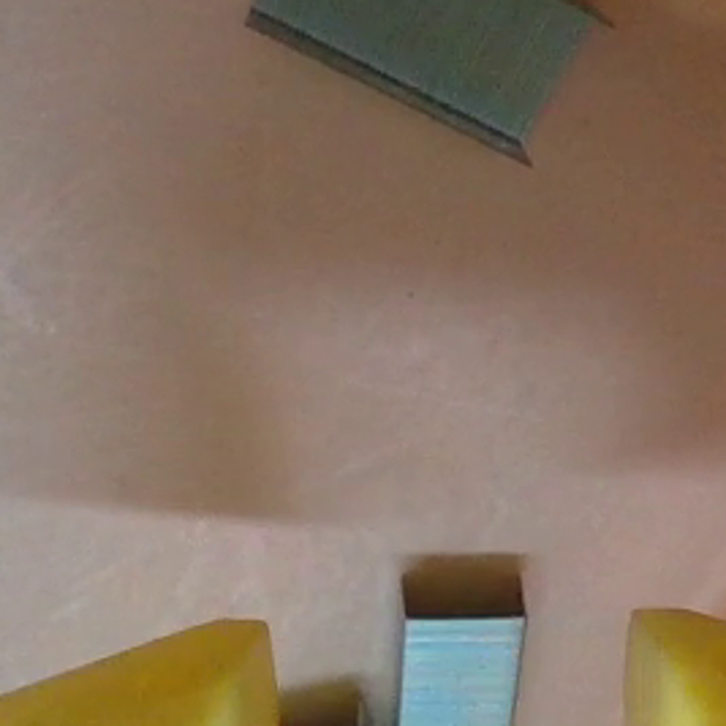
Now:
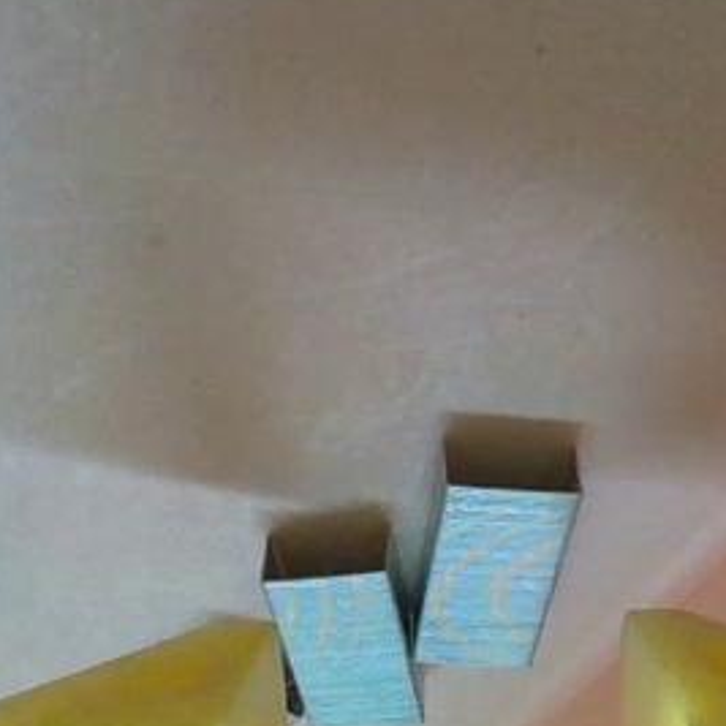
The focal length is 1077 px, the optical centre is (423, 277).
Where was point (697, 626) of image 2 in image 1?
on the gripper
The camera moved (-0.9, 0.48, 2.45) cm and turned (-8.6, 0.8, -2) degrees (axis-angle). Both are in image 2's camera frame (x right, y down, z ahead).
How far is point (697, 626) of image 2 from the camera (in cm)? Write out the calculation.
Match in image 1: it moves with the camera, so can't triangulate
Depth ≈ 8.4 cm
